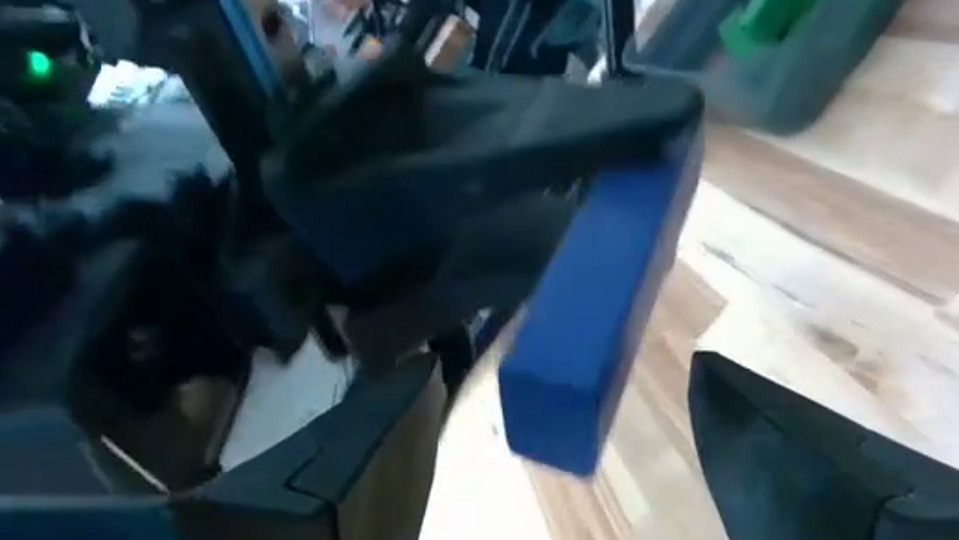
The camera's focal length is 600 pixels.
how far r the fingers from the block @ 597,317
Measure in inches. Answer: Around 1 in
